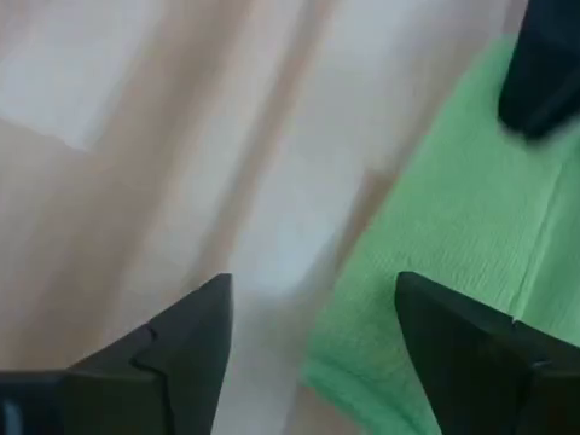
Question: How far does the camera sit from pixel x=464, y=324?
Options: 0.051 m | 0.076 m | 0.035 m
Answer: 0.076 m

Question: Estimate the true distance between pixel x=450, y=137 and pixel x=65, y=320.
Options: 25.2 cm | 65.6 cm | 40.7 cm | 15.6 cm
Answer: 15.6 cm

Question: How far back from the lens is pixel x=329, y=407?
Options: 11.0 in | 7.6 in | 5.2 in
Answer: 5.2 in

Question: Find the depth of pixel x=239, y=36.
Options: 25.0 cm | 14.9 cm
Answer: 14.9 cm

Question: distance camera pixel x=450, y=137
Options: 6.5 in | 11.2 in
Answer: 6.5 in

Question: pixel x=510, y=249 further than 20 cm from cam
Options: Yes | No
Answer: No

